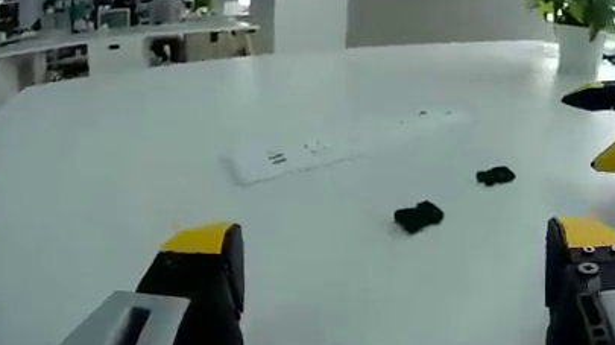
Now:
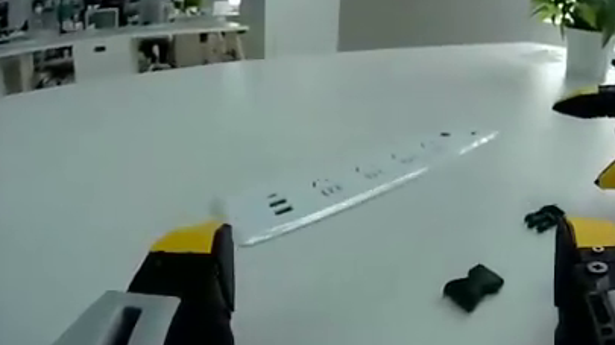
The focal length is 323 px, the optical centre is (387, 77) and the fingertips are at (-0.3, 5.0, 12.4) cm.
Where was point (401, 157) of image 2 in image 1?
[405, 147]
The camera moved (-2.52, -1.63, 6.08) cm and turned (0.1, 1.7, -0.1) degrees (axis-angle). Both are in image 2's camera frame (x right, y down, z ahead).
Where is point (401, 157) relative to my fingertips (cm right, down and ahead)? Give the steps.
Match in image 1: (405, 147)
Lens distortion: small
Without the rotation = (405, 147) rotated by (-0.1, -1.7, 0.1) degrees = (395, 148)
Shift in y = 148 - 157 = -9 px, too small to triangulate
Estimated depth ≈ 29.6 cm
Right of the camera = (x - centre x) * depth / focal length = (401 - 387) * 29.6 / 323 = 1.3 cm
Down from the camera = (y - centre y) * depth / focal length = (157 - 77) * 29.6 / 323 = 7.3 cm
From the fingertips = (right, down, depth) - fingertips = (1.3, 7.3, 29.6) - (-0.3, 5.0, 12.4) = (1.6, 2.3, 17.2) cm
Between the fingers? no
